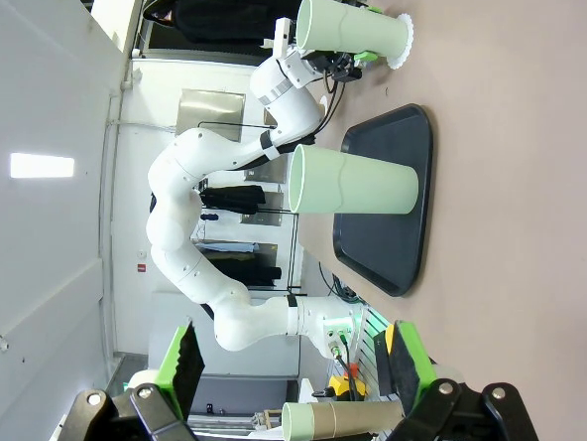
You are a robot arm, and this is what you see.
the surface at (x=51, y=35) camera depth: 2.1 m
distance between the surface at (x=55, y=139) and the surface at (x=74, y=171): 0.5 m
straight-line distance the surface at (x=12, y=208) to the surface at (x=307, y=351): 3.5 m
